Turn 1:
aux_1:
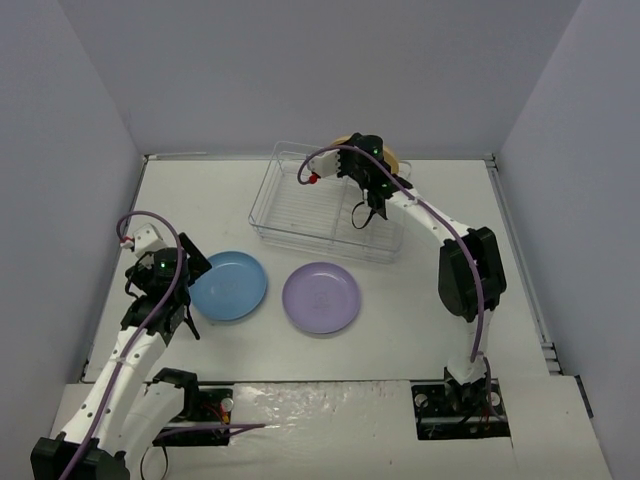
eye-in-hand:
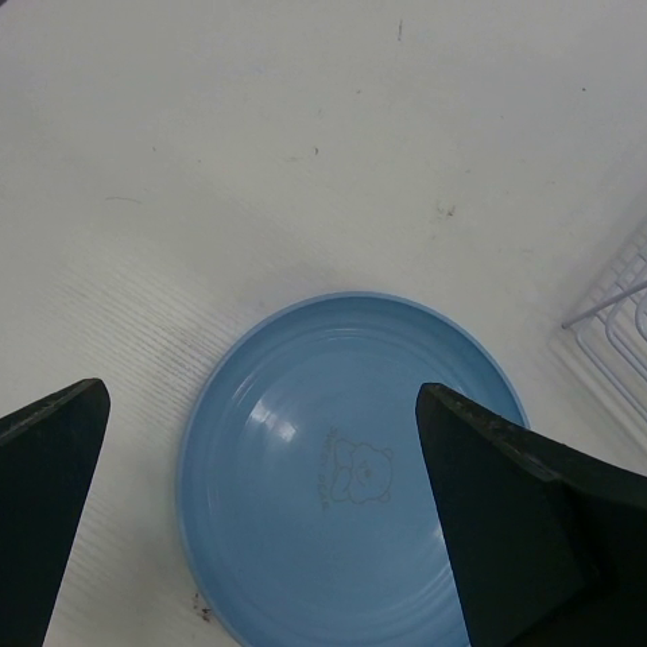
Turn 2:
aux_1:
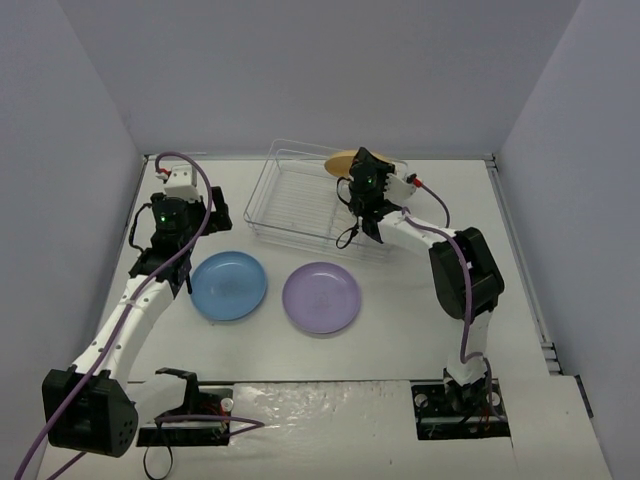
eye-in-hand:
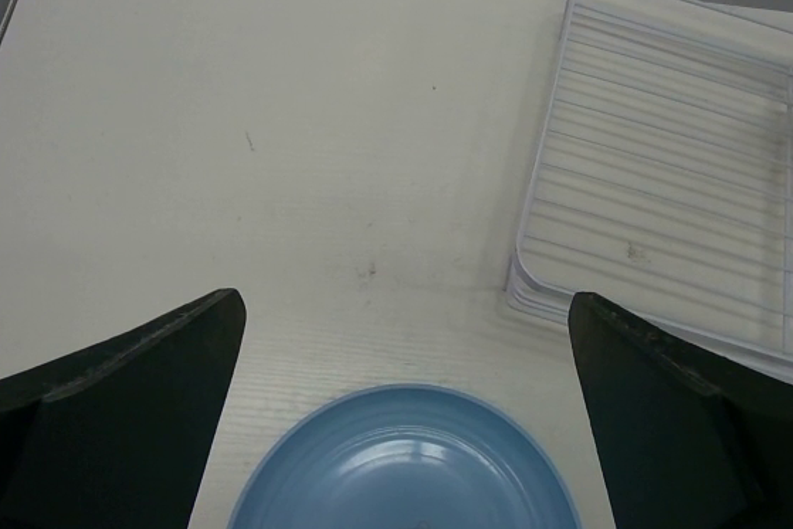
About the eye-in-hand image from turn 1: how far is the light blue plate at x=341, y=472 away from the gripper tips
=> The gap is 154 millimetres.
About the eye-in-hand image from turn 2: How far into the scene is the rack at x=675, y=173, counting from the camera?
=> Roughly 435 millimetres.
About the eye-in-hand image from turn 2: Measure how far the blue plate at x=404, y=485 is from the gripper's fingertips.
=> Roughly 216 millimetres.
